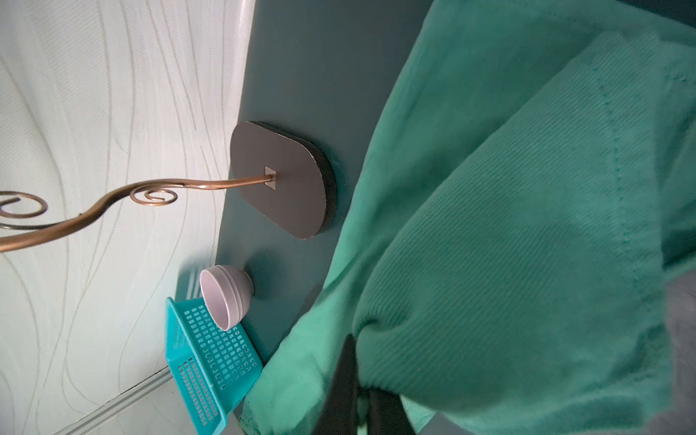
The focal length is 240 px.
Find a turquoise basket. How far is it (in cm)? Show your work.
Pixel: (214, 361)
Endpoints: (187, 300), (234, 408)
Apparent size = √((234 - 187)² + (408 - 300)²) = 118 px
Real size ≈ 22.0 cm
Depth = focal length × real size / apparent size = 240 × 22.0 / 118 = 44.7 cm
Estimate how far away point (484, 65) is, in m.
0.169
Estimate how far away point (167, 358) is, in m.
0.677
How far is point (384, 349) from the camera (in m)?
0.079
